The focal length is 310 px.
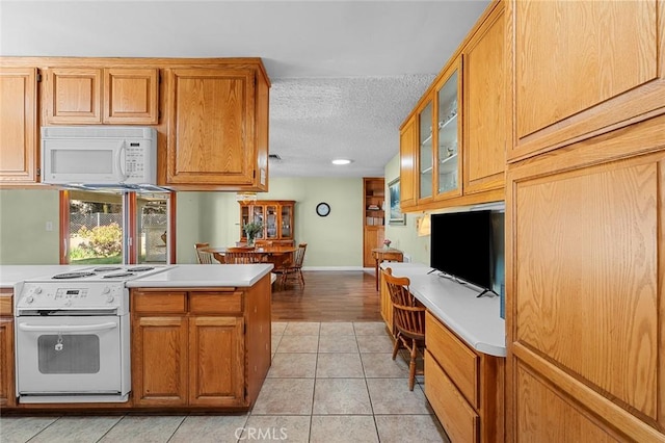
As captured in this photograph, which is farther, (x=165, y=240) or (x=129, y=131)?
(x=165, y=240)

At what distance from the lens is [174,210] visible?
5.38 meters

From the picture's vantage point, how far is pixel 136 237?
3410 millimetres

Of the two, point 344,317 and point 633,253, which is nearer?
point 633,253

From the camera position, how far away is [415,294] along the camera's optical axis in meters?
2.03

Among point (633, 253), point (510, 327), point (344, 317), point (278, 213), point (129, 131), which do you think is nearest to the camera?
point (633, 253)

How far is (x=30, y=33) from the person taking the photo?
192cm

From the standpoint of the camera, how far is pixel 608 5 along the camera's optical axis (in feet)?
2.26

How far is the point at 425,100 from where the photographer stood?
238cm

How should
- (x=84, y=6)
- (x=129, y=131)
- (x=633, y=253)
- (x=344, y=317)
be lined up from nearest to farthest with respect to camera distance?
(x=633, y=253)
(x=84, y=6)
(x=129, y=131)
(x=344, y=317)

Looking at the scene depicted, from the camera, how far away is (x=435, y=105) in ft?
7.07

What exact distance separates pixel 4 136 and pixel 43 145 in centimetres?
37

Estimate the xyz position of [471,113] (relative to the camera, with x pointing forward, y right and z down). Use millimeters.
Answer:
(1662, 753, -584)

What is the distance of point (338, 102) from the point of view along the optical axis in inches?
116

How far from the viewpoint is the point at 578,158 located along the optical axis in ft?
2.51

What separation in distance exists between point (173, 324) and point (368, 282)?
4.73m

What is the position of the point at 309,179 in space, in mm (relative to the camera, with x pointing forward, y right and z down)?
(7828, -598, -1076)

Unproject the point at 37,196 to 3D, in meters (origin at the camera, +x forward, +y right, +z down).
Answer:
(3.41, -3.28, -0.28)

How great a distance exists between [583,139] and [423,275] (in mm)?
2039

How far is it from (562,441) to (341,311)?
11.5 feet

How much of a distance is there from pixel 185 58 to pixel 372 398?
9.03ft

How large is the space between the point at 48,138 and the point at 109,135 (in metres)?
0.42
